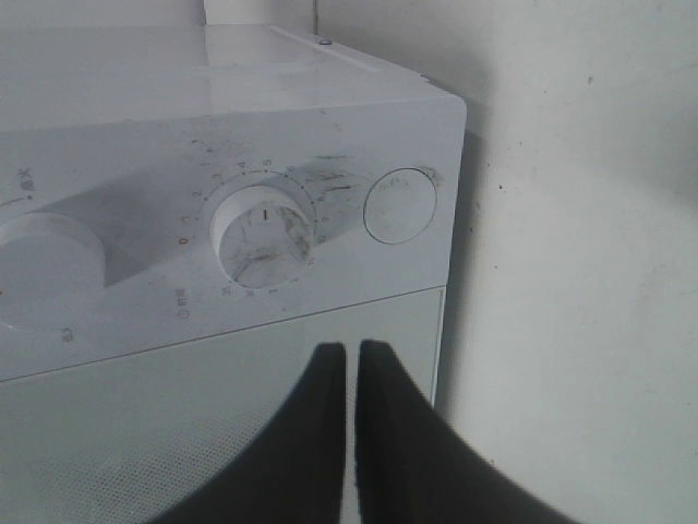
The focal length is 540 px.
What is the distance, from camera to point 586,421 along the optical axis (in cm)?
21.7

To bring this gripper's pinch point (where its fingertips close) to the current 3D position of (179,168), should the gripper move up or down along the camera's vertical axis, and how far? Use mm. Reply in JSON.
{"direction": "up", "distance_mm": 57}

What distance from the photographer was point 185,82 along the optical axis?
23.5cm

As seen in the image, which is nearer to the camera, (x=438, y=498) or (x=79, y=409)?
(x=438, y=498)

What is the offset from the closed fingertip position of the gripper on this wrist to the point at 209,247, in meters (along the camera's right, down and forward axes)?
(-0.054, -0.029, 0.091)

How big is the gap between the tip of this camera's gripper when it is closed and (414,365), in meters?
0.170

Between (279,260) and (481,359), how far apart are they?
0.132 m

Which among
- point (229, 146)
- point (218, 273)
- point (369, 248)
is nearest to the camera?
point (229, 146)

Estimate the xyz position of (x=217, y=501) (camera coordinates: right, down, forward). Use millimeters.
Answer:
(-15, 30, 63)

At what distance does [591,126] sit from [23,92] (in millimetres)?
212

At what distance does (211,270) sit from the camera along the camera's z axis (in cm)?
21.6

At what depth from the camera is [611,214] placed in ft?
0.621

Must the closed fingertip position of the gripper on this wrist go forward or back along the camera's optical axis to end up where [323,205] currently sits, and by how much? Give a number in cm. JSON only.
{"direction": "forward", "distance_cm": 10.2}

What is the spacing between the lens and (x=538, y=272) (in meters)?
0.229

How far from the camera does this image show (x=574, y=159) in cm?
20.2

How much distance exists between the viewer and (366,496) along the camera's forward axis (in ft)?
0.322

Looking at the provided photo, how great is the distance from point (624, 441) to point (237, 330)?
156mm

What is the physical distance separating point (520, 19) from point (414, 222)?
0.301 feet

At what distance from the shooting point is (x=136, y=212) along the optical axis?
0.195m

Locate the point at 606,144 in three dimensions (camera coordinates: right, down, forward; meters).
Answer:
(0.088, -0.033, 0.187)

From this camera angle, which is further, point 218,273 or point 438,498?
point 218,273

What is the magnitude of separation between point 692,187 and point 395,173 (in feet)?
0.349

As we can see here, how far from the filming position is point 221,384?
24.3 centimetres

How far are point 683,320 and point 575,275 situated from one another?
0.045m

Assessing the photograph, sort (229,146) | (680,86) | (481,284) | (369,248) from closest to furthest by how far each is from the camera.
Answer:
(680,86)
(229,146)
(369,248)
(481,284)

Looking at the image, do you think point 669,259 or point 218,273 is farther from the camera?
point 218,273

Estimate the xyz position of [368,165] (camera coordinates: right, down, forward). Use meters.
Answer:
(0.008, -0.031, 0.222)
